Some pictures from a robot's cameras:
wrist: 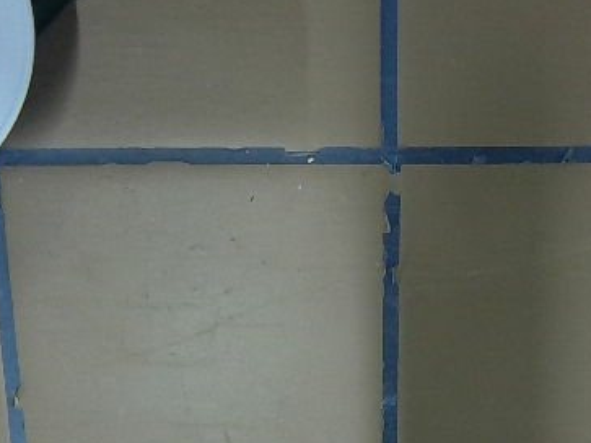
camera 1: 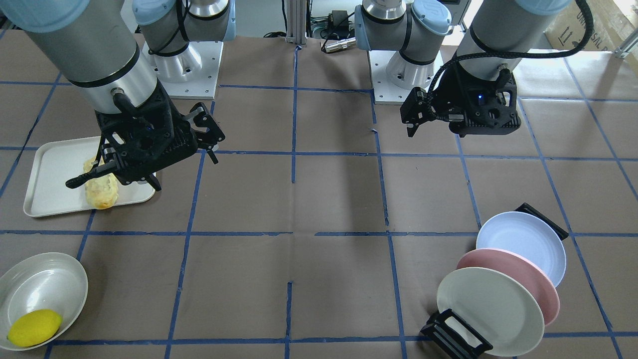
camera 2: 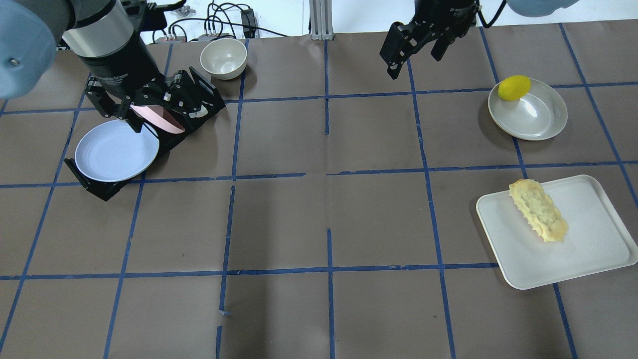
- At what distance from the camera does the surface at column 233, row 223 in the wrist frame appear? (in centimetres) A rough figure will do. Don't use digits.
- forty-seven centimetres
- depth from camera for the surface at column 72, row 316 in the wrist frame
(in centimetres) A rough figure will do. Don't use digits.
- forty-eight centimetres
